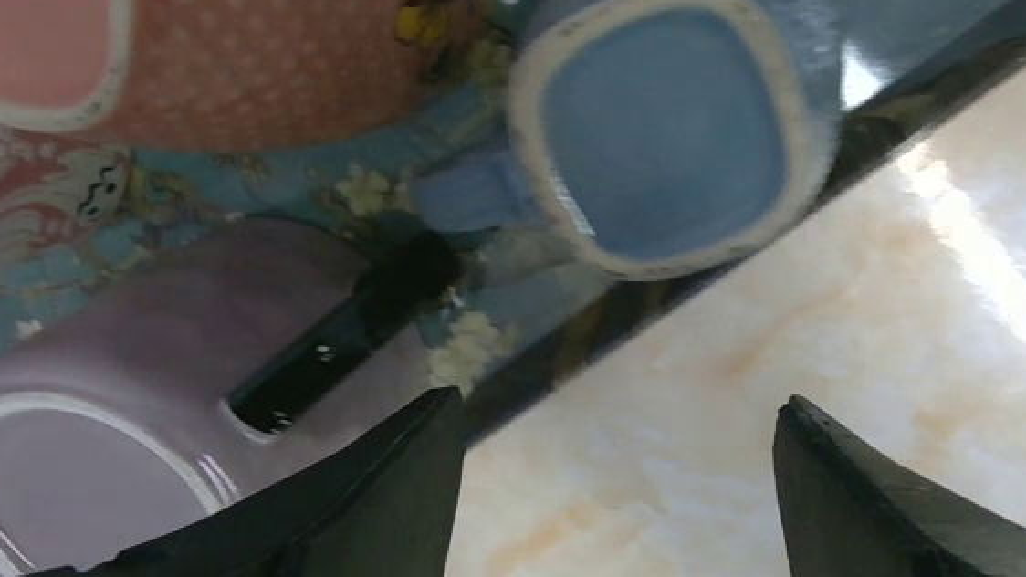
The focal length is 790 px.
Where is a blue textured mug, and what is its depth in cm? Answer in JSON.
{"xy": [659, 157], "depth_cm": 11.7}
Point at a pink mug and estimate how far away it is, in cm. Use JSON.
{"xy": [225, 13], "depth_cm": 11.9}
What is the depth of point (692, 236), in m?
0.121
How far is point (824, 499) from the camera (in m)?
0.114
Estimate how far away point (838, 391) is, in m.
0.227
